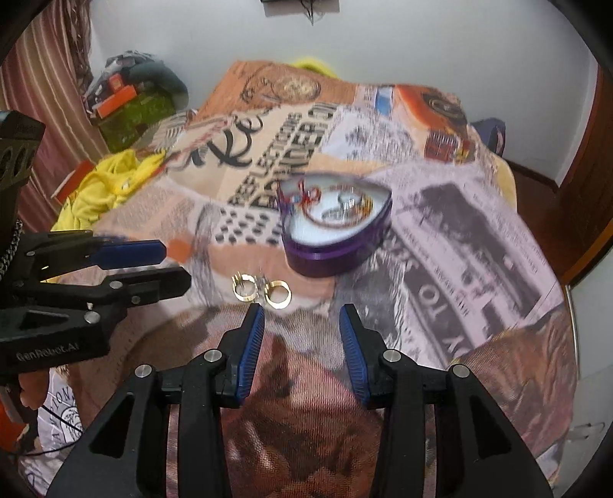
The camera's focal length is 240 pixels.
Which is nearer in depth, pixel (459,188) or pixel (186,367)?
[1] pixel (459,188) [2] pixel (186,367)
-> 2
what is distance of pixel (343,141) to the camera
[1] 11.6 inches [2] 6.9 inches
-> 1
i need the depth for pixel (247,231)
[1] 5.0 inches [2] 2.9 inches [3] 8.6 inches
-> 3
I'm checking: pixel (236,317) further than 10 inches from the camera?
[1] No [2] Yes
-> 1
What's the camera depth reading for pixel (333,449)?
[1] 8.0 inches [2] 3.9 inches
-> 2
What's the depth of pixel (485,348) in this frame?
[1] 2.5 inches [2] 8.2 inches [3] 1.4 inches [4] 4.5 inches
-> 4
